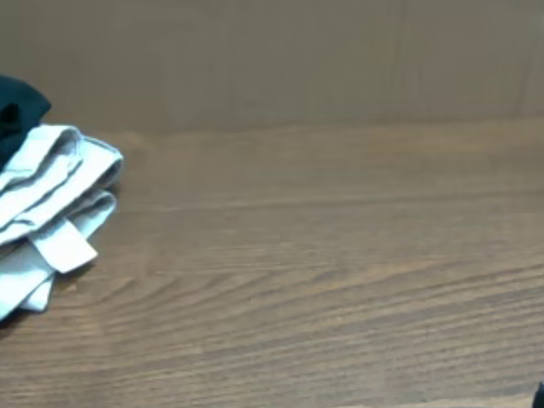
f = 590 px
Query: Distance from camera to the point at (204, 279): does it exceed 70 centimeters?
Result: No.
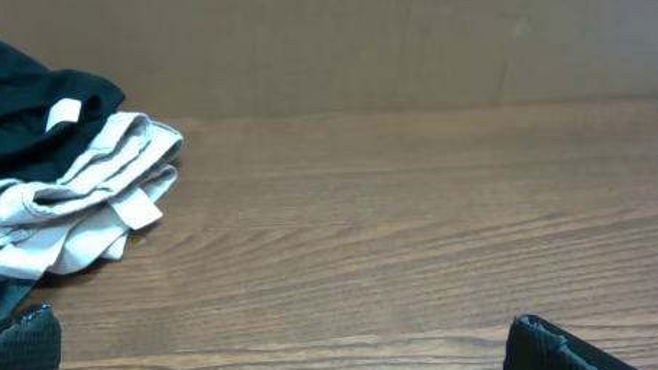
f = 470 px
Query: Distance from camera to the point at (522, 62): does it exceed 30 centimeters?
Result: Yes.
